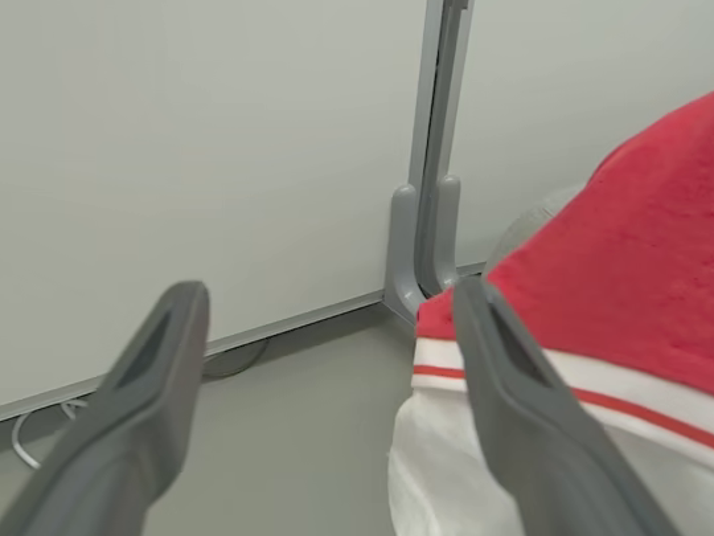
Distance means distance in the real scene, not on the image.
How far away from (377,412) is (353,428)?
43mm

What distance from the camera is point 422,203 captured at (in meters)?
0.924

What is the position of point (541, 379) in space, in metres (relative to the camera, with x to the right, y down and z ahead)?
(0.022, 0.013, 0.077)

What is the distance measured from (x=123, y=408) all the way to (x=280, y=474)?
2.333 ft

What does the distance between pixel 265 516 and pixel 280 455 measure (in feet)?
0.286

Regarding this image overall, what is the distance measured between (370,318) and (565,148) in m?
0.412

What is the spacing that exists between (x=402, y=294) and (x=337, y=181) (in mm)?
217

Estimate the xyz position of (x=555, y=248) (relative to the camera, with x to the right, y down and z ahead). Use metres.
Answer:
(0.058, -0.006, 0.189)

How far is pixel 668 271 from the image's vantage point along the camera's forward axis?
0.553ft

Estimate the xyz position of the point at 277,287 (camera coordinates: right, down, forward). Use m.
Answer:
(-0.104, 0.026, 0.850)

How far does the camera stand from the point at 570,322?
180mm

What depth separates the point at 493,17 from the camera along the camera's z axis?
0.834 metres

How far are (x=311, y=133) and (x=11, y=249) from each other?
13.79 inches

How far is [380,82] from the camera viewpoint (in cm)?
78.9

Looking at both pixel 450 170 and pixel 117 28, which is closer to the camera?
pixel 117 28

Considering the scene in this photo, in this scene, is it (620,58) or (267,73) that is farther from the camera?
(620,58)

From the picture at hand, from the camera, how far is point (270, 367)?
916mm

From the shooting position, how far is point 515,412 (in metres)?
0.073

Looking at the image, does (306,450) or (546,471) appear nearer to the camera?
(546,471)

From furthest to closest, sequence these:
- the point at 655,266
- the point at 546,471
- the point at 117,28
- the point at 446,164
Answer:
1. the point at 446,164
2. the point at 117,28
3. the point at 655,266
4. the point at 546,471

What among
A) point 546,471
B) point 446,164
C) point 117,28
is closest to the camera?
point 546,471

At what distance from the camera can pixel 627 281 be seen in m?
0.174

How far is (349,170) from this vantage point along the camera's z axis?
825mm
